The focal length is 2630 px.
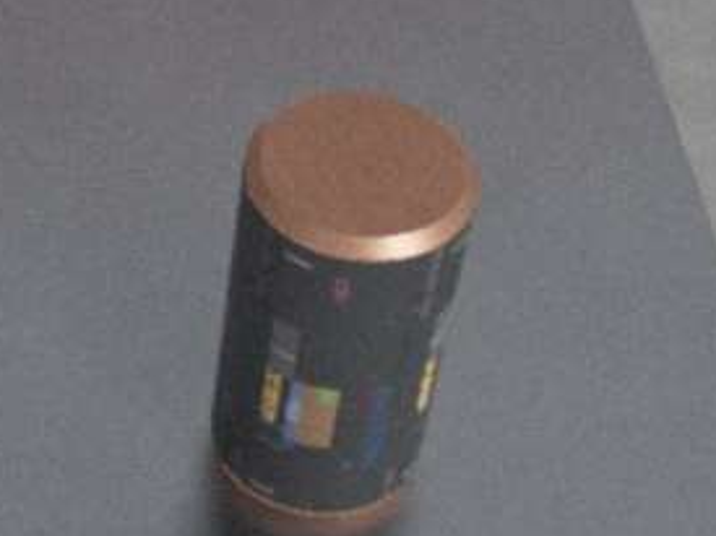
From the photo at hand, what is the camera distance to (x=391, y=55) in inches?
37.52

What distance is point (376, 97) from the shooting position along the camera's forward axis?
757 mm

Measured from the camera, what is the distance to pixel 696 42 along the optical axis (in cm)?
226.9

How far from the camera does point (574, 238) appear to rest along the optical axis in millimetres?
901

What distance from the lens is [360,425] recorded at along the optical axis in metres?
0.77

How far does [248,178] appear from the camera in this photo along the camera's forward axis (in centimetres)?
73.3
